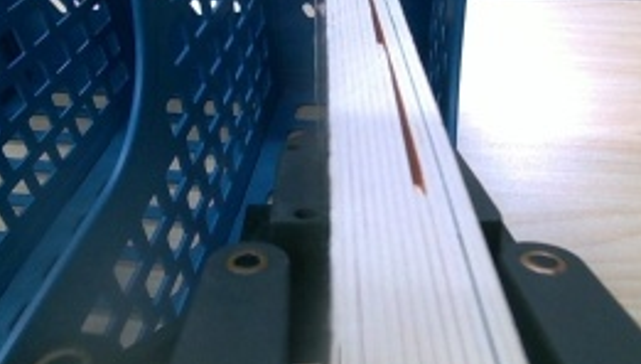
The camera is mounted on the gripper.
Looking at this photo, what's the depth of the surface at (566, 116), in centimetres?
29.5 cm.
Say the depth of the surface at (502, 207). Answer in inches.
9.7 in.
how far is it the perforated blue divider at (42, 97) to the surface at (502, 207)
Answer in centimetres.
21.2 cm.
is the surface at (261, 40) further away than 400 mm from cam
No.
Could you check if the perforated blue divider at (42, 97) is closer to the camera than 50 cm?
Yes.
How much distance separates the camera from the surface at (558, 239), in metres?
0.232 m.
